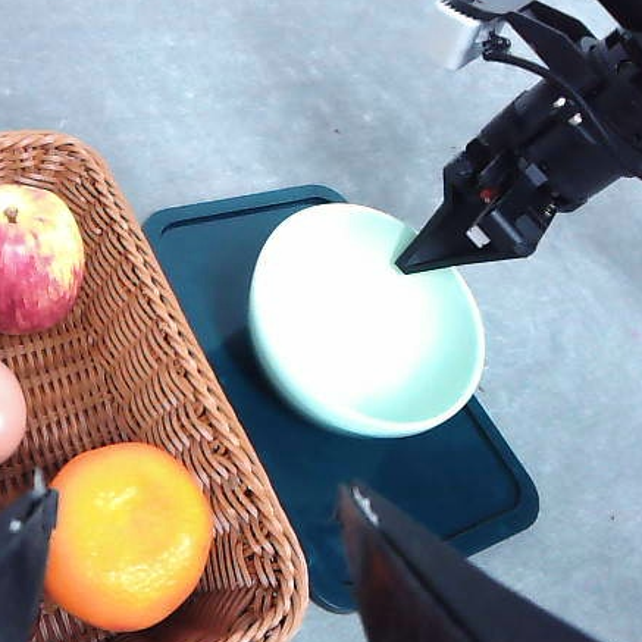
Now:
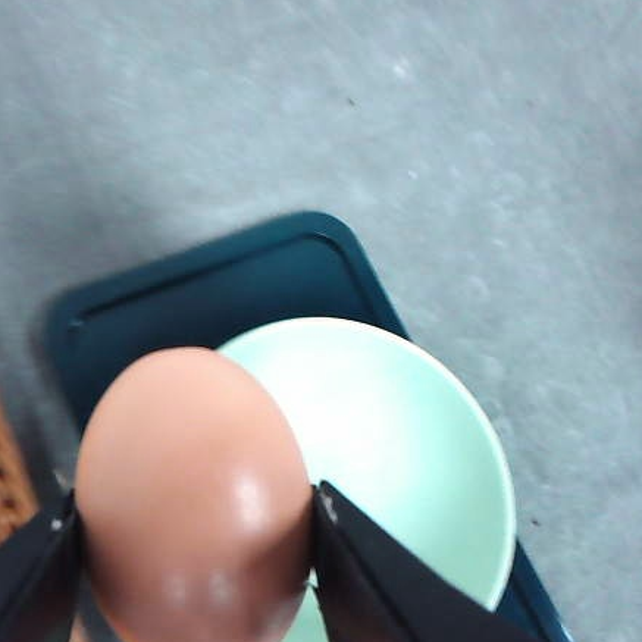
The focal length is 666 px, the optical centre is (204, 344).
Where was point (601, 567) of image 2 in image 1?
[529, 416]
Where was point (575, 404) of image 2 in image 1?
[501, 317]
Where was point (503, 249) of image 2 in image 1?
hidden
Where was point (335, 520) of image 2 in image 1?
on the gripper
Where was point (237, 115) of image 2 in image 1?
[262, 124]
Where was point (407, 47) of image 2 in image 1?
[372, 100]
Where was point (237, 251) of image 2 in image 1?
[269, 199]
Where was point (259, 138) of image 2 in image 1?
[278, 139]
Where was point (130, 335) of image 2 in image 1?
[198, 241]
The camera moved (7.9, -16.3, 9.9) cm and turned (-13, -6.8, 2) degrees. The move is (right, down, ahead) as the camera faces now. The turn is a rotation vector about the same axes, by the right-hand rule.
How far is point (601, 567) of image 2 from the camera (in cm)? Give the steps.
Same point in image 1: (529, 416)
Lens distortion: small
Corrected for the turn = (529, 416) rotated by (13, 6.8, -2) degrees = (635, 250)
Disparity in y = 250 - 567 = -317 px
Pixels from centre = 250 - 344 = -94 px
Depth = (focal length * move down - pixels from centre * move ahead) / disparity = (666 * (-16.3) - (-94) * 9.9) / (-317) = (-10855.8 - (-930.6)) / (-317) = -9925.2 / (-317) = 31.3 cm
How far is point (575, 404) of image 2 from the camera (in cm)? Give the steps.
Same point in image 1: (501, 317)
Lens distortion: small
Corrected for the turn = (501, 317) rotated by (13, 6.8, -2) degrees = (612, 141)
Disparity in y = 141 - 404 = -263 px
Pixels from centre = 141 - 344 = -203 px
Depth = (focal length * move down - pixels from centre * move ahead) / disparity = (666 * (-16.3) - (-203) * 9.9) / (-263) = (-10855.8 - (-2009.7)) / (-263) = -8846.1 / (-263) = 33.6 cm
